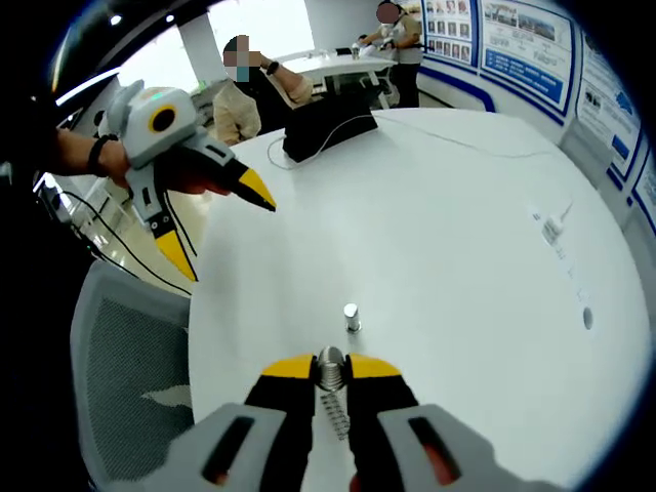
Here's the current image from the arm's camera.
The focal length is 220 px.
Operator: If I'm looking through this camera, how far away is point 383,83 in inches? Number only.
Robot: 61.1
Operator: From where this photo was taken, how far away is point 242,270 in inches? Number only.
Robot: 11.0
Operator: How big is the depth gap between point 341,78 and point 468,375 in inches? Number only.
Robot: 63.0
Operator: So how far away from us is point 294,333 in this picture in inches? Number only.
Robot: 8.8
Operator: How far from the camera would you say point 358,264 is in inches? Number only.
Robot: 10.2
Operator: How far apart are point 242,270 and point 383,83 in real space, point to point in inches? Number only.
Robot: 85.9
